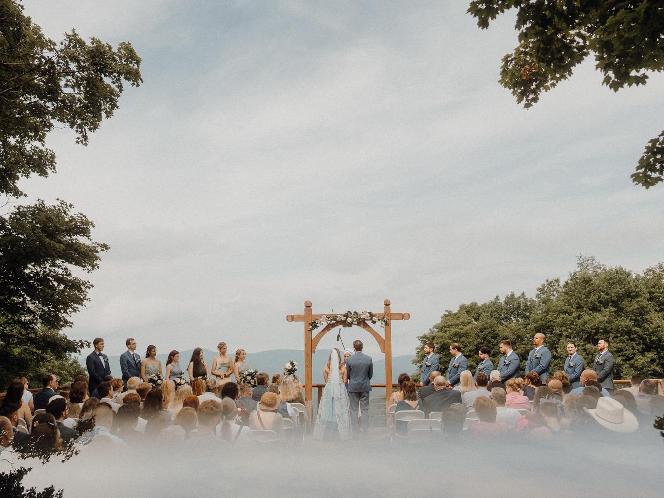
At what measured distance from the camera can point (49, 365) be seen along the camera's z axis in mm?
21329

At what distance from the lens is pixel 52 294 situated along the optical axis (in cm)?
1275

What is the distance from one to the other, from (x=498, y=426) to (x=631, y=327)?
30.6m

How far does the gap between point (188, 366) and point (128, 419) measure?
14.3 feet

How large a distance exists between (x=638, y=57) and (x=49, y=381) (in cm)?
962

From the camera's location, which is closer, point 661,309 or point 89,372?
point 89,372

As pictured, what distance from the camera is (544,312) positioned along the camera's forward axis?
130 feet

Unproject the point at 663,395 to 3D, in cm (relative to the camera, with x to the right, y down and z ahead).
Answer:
(573, 254, 869)

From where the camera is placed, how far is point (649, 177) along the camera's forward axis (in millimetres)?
6789

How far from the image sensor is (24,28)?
35.2 ft

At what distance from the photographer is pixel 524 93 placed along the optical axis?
8.40 m

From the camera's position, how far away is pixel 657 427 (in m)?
6.82

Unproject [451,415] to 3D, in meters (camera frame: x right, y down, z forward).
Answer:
(1.58, 2.22, 6.65)

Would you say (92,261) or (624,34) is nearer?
(624,34)

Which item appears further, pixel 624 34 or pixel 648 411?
pixel 648 411

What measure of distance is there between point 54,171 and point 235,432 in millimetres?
10892

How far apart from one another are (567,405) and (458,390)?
8.20 ft

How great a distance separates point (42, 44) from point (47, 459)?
938 cm

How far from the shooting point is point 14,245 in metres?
12.6

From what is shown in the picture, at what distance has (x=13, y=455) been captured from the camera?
554 cm

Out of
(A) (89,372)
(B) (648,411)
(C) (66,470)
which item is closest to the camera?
(C) (66,470)

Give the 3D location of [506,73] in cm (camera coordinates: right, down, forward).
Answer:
(299, -301, 864)

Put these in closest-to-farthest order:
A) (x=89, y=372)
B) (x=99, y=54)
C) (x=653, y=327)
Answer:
(x=89, y=372) < (x=99, y=54) < (x=653, y=327)
